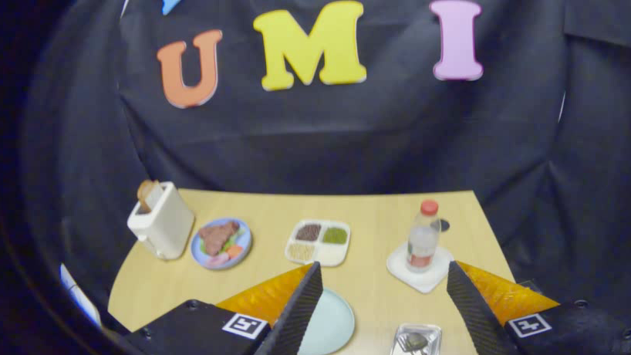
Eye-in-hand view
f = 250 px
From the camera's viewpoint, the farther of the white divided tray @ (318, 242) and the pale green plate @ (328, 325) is the white divided tray.
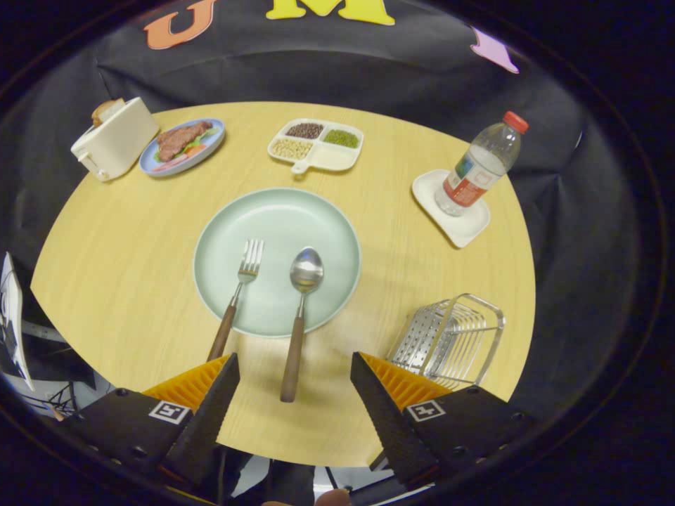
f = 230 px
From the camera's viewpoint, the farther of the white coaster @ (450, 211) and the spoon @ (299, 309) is the white coaster.
